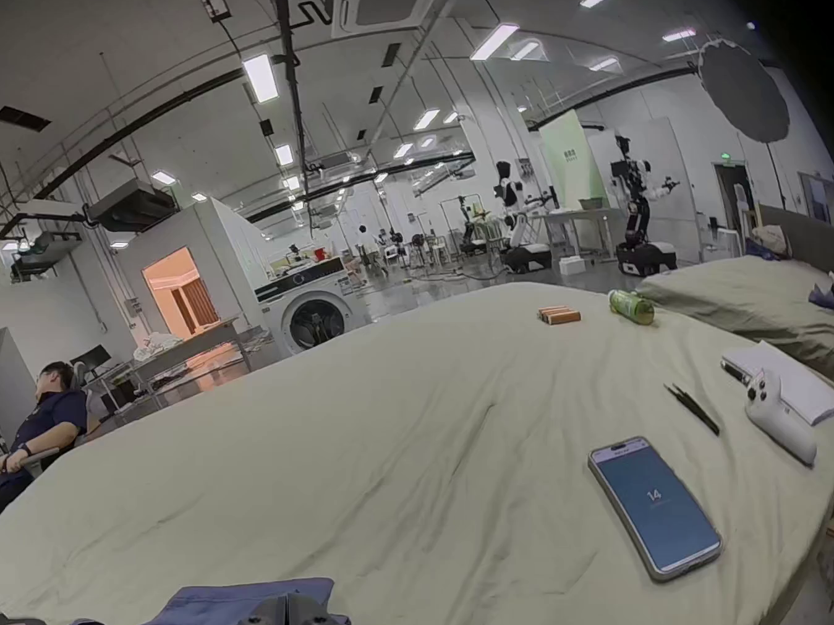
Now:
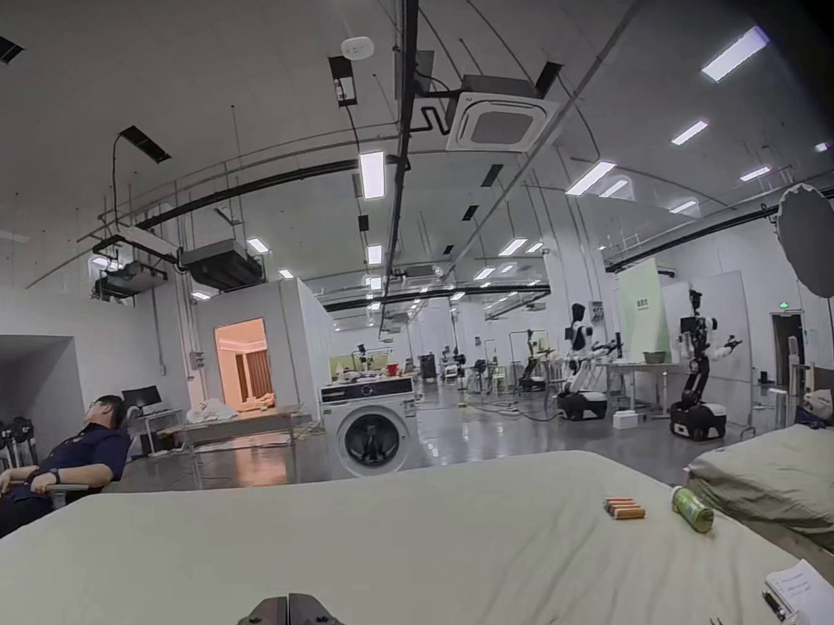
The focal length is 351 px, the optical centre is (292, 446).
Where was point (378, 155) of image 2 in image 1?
[262, 58]
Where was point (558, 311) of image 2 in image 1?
[485, 173]
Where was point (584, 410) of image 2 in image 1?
[529, 262]
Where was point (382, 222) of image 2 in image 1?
[285, 121]
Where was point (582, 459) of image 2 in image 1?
[513, 287]
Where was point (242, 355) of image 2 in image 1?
[178, 290]
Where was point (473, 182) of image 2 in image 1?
[372, 64]
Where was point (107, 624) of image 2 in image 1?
[91, 535]
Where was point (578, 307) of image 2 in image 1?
[503, 164]
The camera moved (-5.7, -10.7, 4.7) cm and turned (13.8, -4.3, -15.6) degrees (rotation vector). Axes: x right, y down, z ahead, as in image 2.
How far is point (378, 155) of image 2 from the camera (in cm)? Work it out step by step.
In image 1: (262, 58)
Lens distortion: too large to triangulate
Depth by eye ≈ 303.8 cm
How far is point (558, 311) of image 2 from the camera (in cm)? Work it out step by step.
In image 1: (485, 173)
Lens distortion: too large to triangulate
Depth by eye ≈ 534.7 cm
